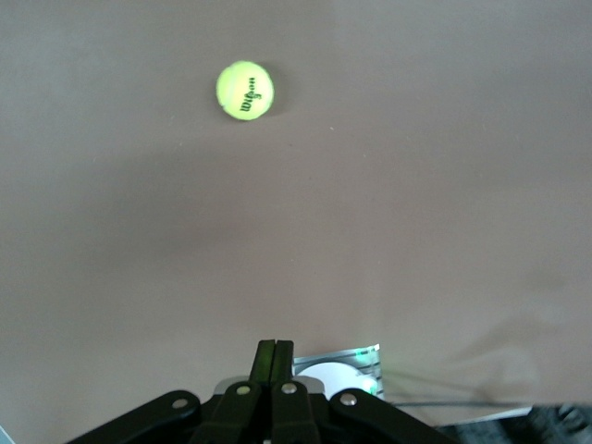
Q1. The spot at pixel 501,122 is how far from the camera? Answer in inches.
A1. 19.9 inches

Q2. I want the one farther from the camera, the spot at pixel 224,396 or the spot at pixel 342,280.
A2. the spot at pixel 342,280

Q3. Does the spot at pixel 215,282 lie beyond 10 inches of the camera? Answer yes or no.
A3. yes

